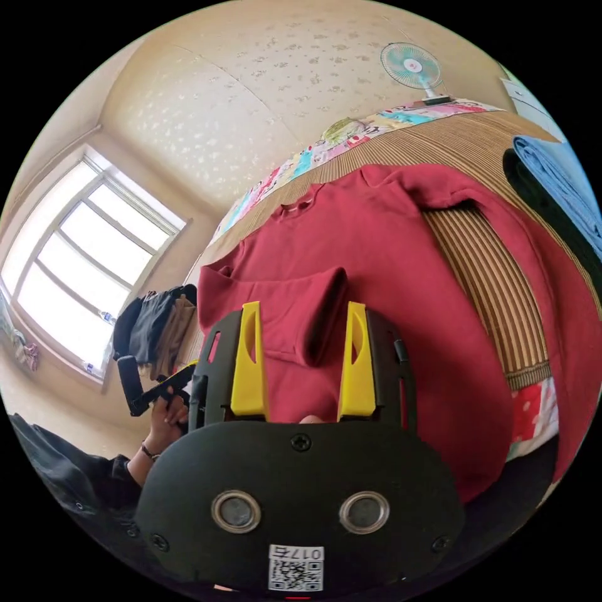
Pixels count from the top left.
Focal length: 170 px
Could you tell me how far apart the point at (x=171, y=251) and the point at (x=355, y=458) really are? My estimate is 210.0 cm.
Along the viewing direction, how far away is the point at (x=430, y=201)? The camera is 17.7 cm from the point at (x=430, y=201).
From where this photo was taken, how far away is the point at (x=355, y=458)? Close to 3.9 cm.
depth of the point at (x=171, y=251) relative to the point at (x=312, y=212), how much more 110.9 cm more distance.
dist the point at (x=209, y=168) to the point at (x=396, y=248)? 207.9 cm or so.
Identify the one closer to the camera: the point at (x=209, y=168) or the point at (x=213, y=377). That's the point at (x=213, y=377).
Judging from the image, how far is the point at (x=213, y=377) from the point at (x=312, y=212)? About 41.6 cm apart.
